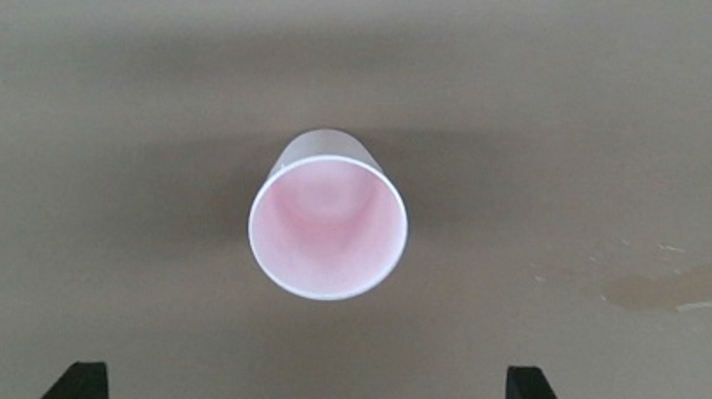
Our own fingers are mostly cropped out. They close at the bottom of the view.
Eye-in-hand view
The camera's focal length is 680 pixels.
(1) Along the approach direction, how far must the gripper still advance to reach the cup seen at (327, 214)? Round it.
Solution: 9 in
